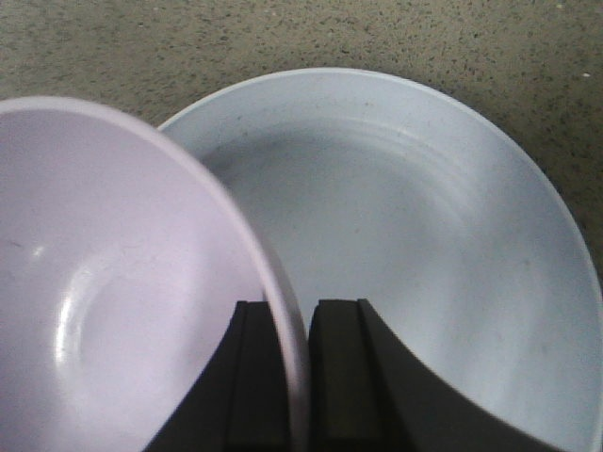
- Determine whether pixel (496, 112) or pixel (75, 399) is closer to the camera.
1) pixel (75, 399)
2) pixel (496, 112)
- 1
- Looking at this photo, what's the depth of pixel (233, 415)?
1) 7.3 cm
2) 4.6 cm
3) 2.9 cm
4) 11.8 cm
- 1
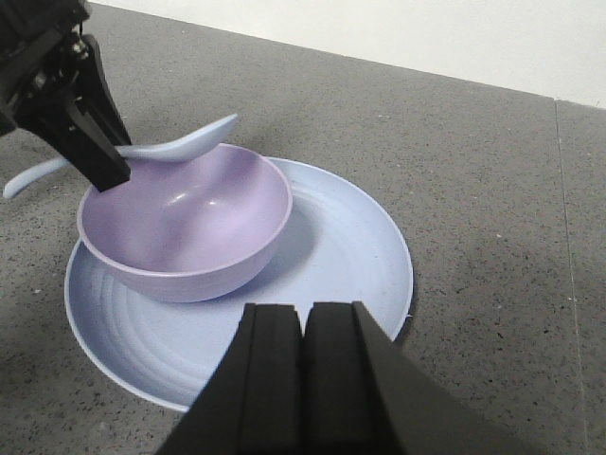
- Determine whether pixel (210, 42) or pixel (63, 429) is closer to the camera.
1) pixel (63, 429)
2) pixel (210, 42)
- 1
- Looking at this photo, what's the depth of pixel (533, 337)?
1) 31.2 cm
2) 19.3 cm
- 1
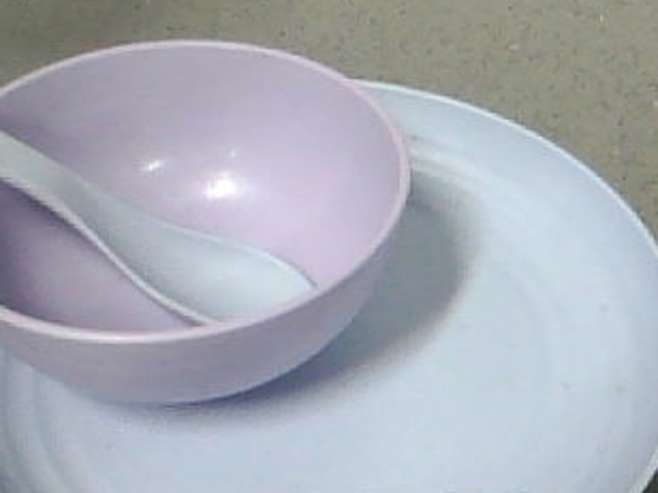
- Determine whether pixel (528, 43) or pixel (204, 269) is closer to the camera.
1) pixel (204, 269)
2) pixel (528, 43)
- 1
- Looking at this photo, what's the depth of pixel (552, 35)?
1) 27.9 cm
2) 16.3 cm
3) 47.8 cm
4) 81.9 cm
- 3
